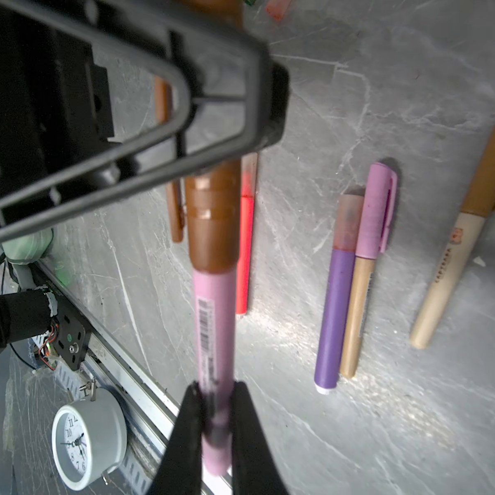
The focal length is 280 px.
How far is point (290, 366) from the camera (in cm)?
22.5
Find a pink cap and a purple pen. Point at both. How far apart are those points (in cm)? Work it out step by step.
Pink cap: pixel (381, 182), depth ~ 17.7 cm
Purple pen: pixel (351, 203), depth ~ 18.7 cm
Offset in the image plane ~ 1.8 cm
Depth offset = 18.7 - 17.7 = 1.0 cm
Straight-line distance = sqrt(offset in the image plane**2 + depth offset**2) = sqrt(1.8**2 + 1.0**2) = 2.1 cm
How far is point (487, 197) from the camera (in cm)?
15.1
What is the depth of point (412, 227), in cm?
17.9
